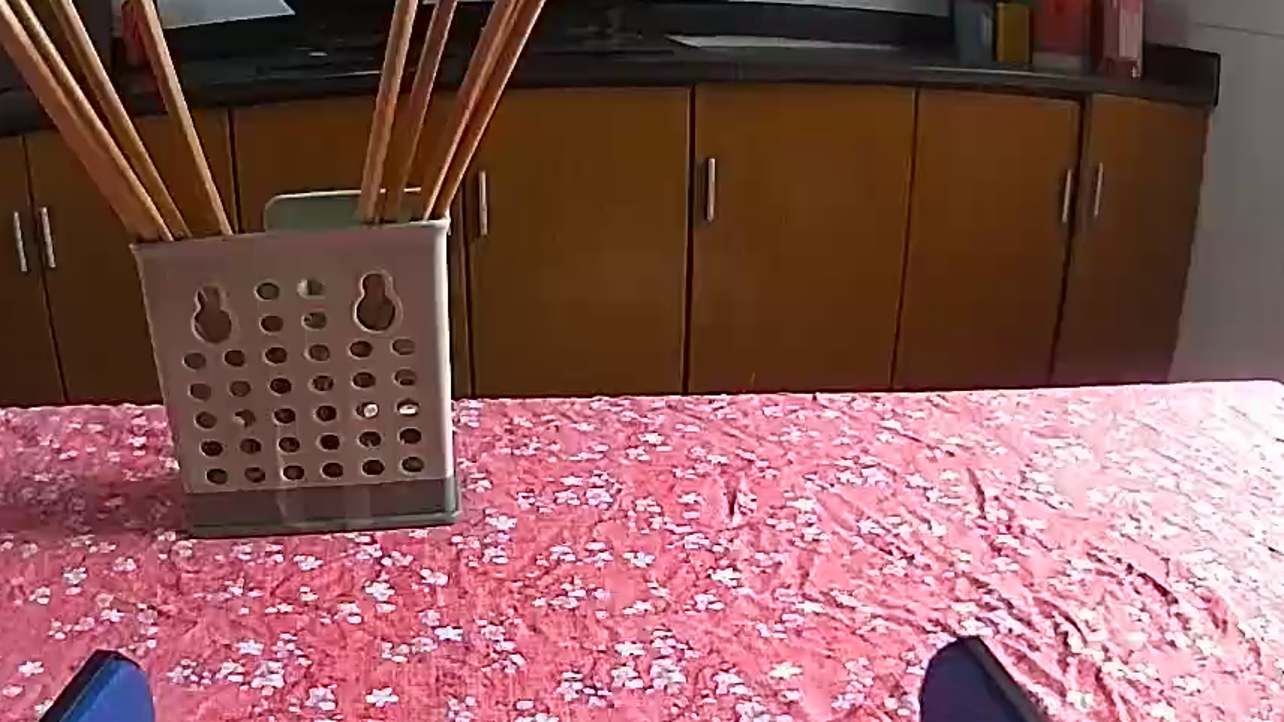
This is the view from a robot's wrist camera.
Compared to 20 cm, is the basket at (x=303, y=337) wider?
No
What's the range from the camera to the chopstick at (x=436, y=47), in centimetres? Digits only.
32.2
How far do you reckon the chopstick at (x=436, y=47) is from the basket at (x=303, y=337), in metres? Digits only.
0.134
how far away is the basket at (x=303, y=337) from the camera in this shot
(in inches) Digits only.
15.0
